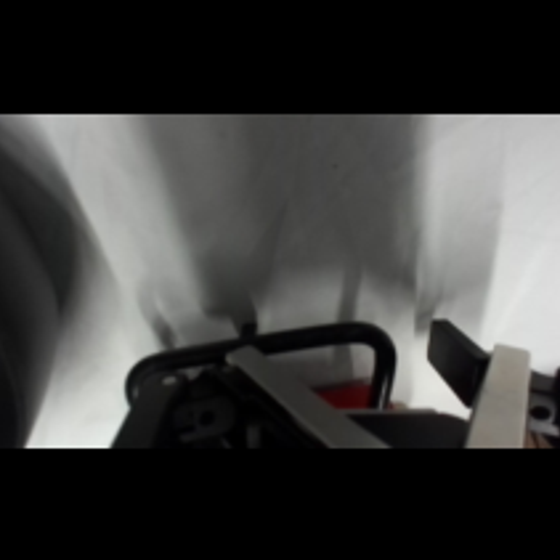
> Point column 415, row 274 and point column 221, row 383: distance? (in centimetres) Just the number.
10.2
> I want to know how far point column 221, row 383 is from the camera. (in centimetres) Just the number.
10.3
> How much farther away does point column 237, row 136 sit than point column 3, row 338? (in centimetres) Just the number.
3.8
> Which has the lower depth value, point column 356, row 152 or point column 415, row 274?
point column 356, row 152
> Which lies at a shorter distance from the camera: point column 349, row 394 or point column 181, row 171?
point column 181, row 171
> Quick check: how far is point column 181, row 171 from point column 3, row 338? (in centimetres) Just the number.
7.7
